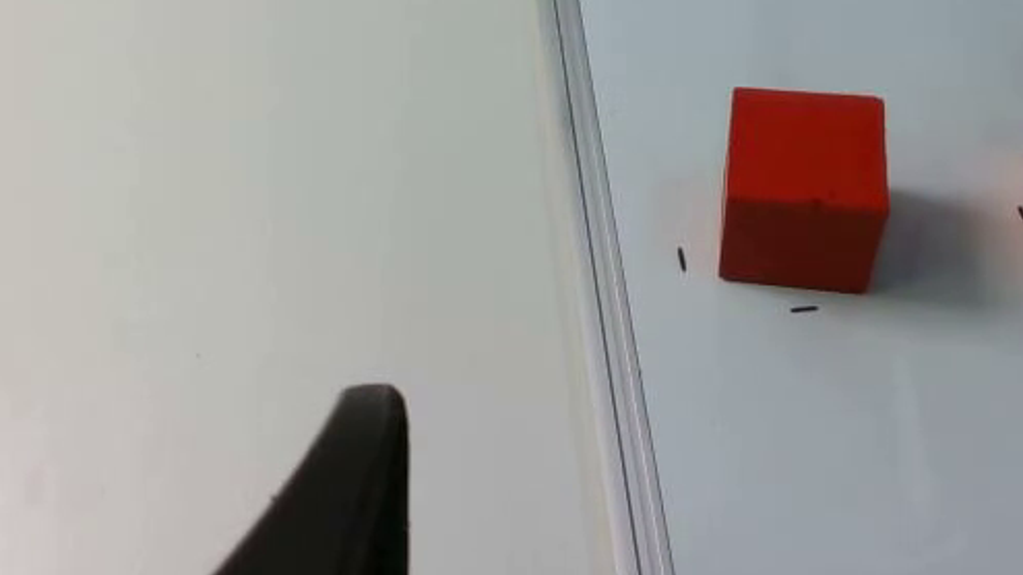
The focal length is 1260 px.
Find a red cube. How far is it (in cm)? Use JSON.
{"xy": [807, 164], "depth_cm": 41.6}
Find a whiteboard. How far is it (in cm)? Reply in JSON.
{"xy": [918, 429], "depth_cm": 40.9}
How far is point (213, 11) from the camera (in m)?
0.564
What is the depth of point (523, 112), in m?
0.513
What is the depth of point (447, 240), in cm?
47.3
